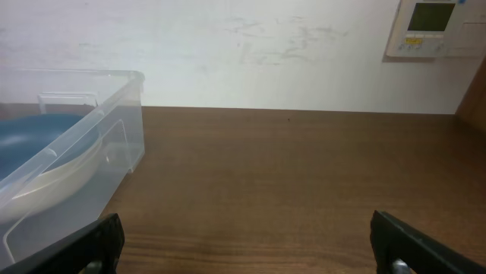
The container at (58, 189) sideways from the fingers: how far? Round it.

Laterally, the container at (58, 189) lies away from the gripper tips by 17 centimeters to the left.

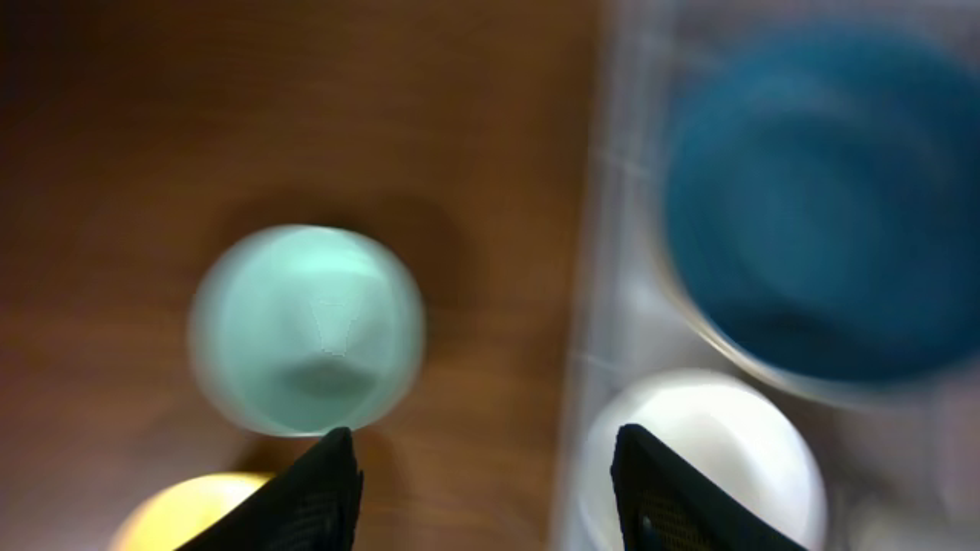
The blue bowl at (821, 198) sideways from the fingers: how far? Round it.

Laterally, the blue bowl at (821, 198) lies away from the gripper tips by 20 centimeters to the right.

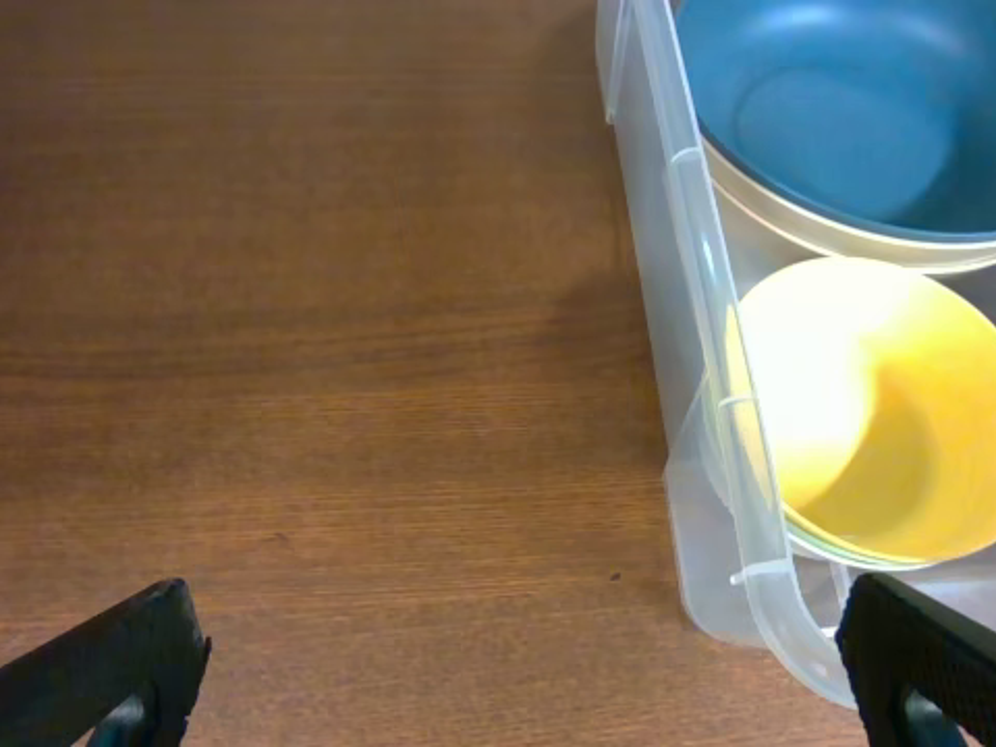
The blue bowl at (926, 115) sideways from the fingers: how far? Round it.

Laterally, the blue bowl at (926, 115) lies away from the gripper tips by 22 centimeters to the right.

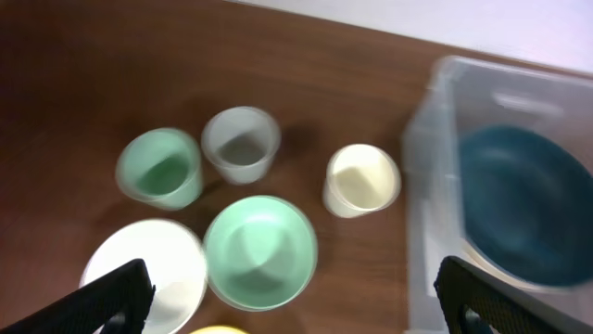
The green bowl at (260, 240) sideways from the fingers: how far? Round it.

Laterally, the green bowl at (260, 240) lies away from the gripper tips by 5 centimeters to the left.

